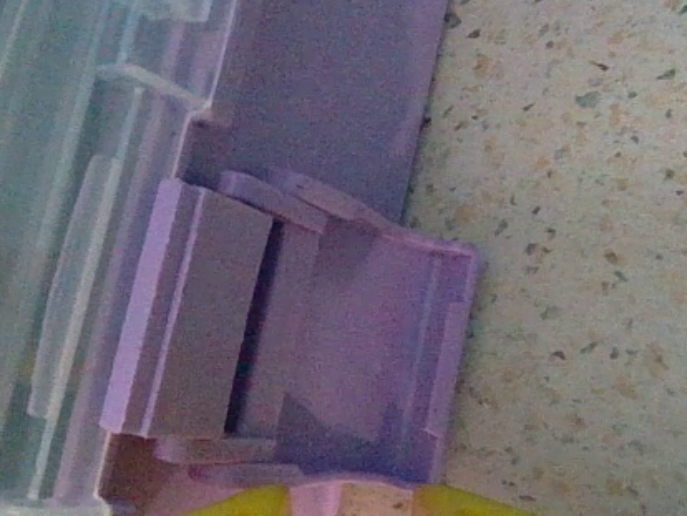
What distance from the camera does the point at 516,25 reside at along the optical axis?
14.2cm

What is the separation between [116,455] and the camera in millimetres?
79

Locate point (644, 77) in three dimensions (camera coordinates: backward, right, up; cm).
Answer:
(-12.4, 5.7, 3.4)

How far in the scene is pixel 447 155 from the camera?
14.4cm

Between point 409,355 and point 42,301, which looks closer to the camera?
point 42,301

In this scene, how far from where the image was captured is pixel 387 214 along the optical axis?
0.137 metres

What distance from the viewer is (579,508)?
11.3 cm

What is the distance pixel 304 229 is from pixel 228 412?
2.9 cm

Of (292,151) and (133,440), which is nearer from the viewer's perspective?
(133,440)

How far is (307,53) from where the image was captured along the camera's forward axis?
10.9 cm

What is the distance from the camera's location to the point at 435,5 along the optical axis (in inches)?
5.79

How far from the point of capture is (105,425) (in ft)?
0.247

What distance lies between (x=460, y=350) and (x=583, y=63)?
6.3 cm

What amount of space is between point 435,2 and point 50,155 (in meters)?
0.101

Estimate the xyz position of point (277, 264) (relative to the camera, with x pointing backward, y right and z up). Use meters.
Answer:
(-0.095, -0.010, -0.001)

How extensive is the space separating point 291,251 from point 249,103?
23 millimetres

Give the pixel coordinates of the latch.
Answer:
(291, 354)

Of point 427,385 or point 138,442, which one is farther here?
point 427,385
